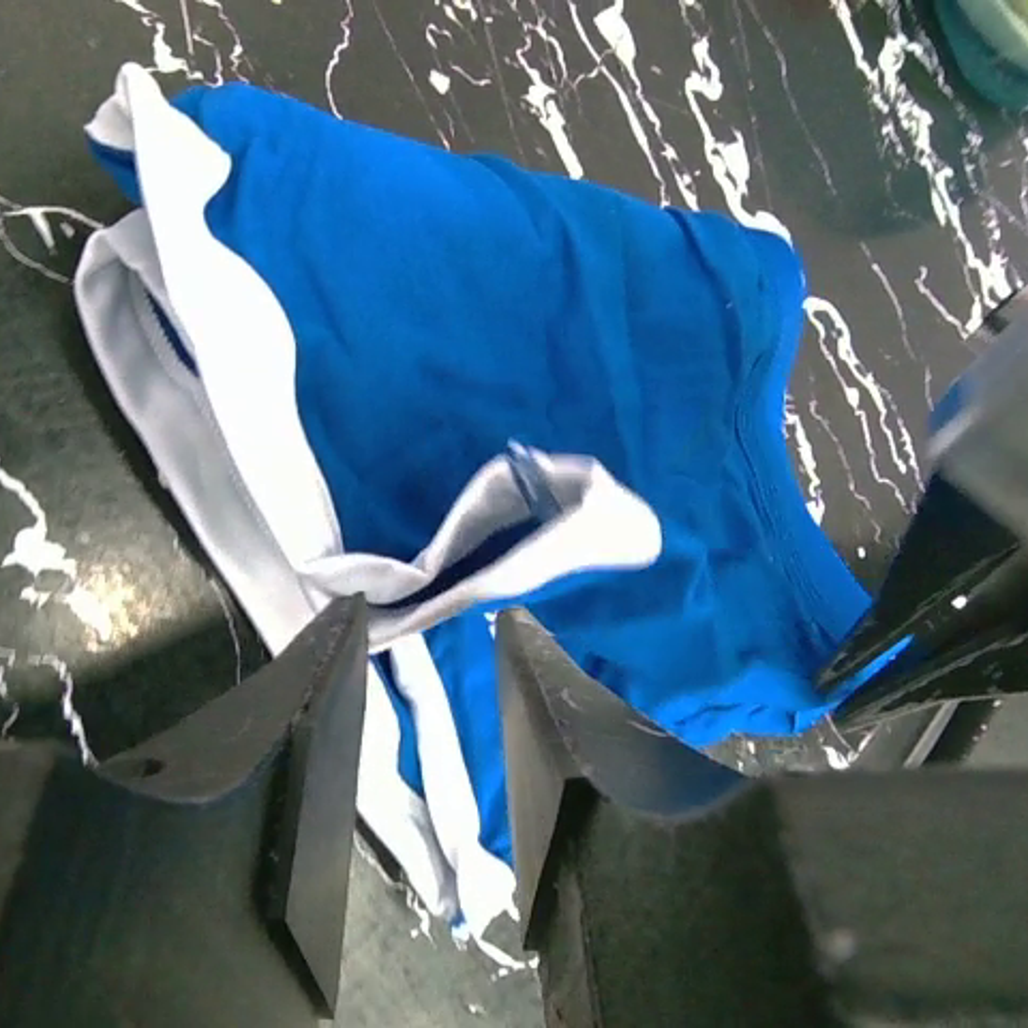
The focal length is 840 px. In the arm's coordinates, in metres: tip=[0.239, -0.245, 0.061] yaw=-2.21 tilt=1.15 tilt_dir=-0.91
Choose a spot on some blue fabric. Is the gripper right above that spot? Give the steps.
Blue fabric: pixel (482, 305)
Where the gripper would land: (322, 643)
Offset right in the image ≈ 0.027 m
Offset up in the image ≈ 0.080 m
Image right, in the arm's axes = (cos(yaw), sin(yaw)) = (cos(-2.21), sin(-2.21)) = (-0.597, -0.803)
Image up, in the arm's axes = (-sin(yaw), cos(yaw)) = (0.803, -0.597)
Move = offset right × image right + offset up × image up = 0.027 × (-0.597, -0.803) + 0.080 × (0.803, -0.597) = (0.048, -0.069) m
New position = tip + move = (0.239, -0.245) + (0.048, -0.069) = (0.287, -0.314) m
Distance to move = √(0.048² + (-0.069)²) = 0.084 m
Lined up (within 0.02 m)? 0.084 ≥ 0.02, so no
